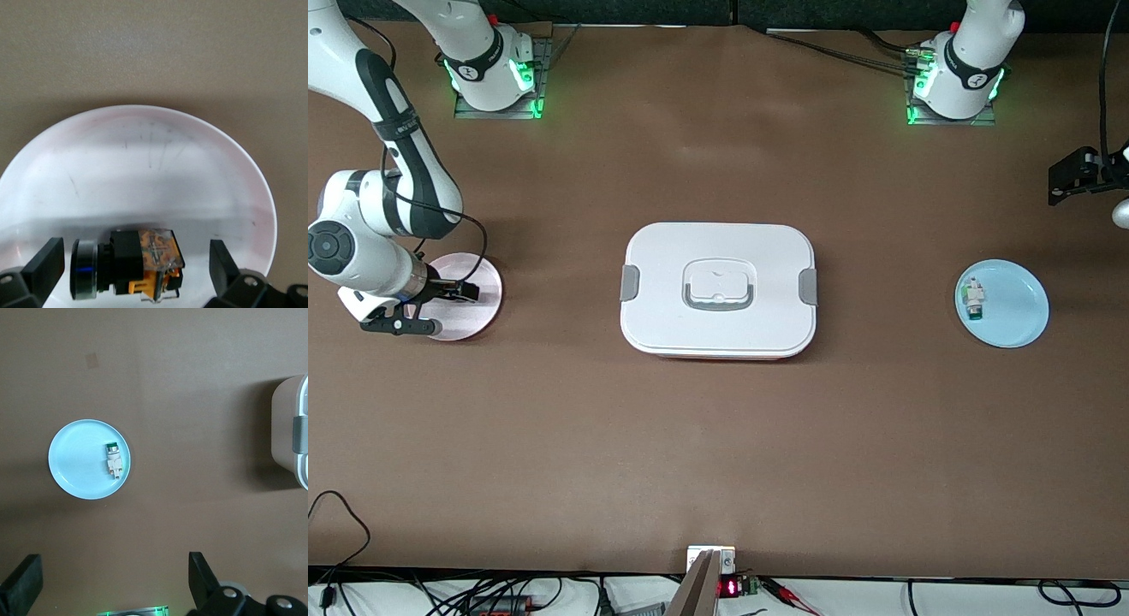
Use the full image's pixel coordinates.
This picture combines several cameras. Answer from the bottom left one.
estimated width of the blue plate seen at (75, 468) - 0.19 m
the small white-and-green component seen at (113, 459) depth (from camera) - 0.54 m
